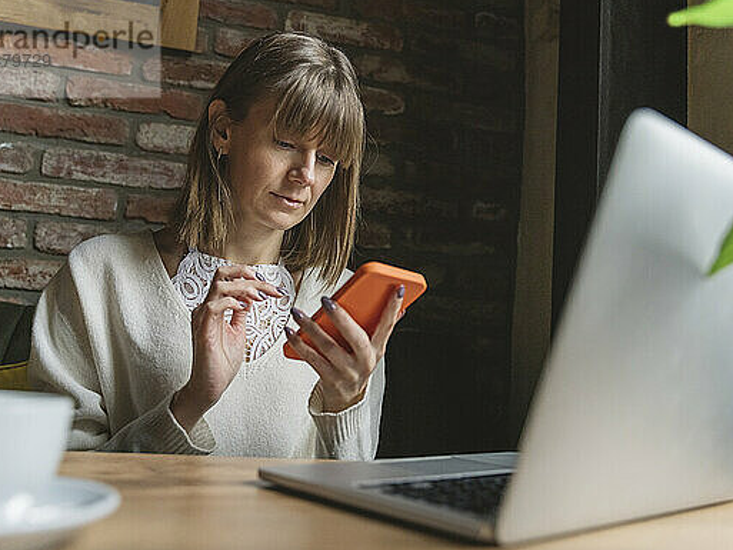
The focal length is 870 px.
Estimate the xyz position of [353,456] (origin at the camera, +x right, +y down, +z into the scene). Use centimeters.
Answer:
(-2, 27, 129)

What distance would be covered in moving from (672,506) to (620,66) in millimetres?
1020

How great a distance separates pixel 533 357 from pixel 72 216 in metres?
1.12

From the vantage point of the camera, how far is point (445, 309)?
221 cm

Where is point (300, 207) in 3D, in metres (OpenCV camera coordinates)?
(-0.10, -0.11, 1.39)

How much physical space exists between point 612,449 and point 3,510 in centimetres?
32

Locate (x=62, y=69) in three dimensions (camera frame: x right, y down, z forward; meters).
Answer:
(-0.69, -0.47, 1.98)

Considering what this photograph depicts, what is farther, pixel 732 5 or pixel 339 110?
pixel 339 110

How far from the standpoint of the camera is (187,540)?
480 mm

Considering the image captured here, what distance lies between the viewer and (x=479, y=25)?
2299 mm

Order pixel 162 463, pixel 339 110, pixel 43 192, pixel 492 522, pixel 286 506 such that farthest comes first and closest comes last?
pixel 43 192 → pixel 339 110 → pixel 162 463 → pixel 286 506 → pixel 492 522

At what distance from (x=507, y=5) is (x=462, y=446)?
1.17 meters

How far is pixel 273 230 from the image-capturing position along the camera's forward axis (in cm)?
149

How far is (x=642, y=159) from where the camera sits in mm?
434

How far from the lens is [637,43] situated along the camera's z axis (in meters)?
1.46

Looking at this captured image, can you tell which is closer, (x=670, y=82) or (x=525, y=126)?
(x=670, y=82)

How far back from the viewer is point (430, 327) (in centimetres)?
219

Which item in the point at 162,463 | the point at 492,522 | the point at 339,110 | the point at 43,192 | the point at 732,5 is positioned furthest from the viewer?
the point at 43,192

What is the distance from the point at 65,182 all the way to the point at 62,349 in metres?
0.74

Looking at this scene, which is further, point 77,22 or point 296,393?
point 77,22

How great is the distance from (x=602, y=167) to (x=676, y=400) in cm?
100

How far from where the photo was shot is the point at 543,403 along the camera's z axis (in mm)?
424

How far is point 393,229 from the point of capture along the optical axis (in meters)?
2.19
